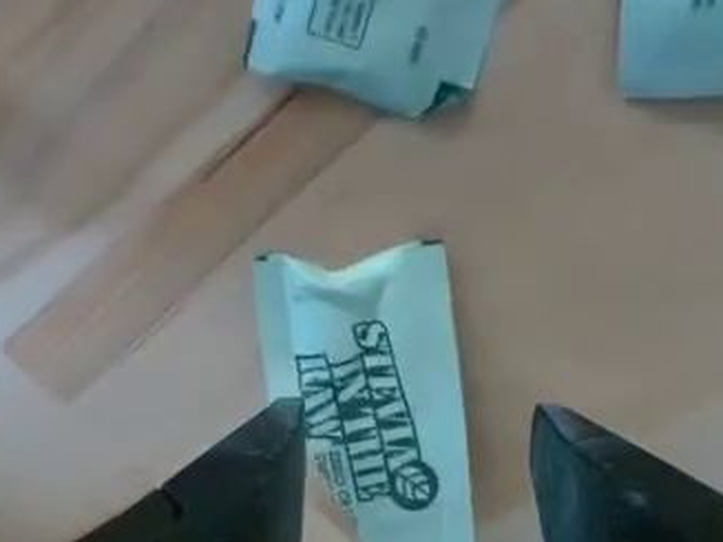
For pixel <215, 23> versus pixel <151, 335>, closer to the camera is pixel <215, 23>.
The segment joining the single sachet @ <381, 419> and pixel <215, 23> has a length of 7 centimetres.
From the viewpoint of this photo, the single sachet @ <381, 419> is 12 centimetres away.
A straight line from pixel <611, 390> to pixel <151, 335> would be 8 centimetres long.
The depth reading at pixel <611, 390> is 13 centimetres.
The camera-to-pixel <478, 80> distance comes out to 11 centimetres.
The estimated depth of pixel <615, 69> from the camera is 11 centimetres.
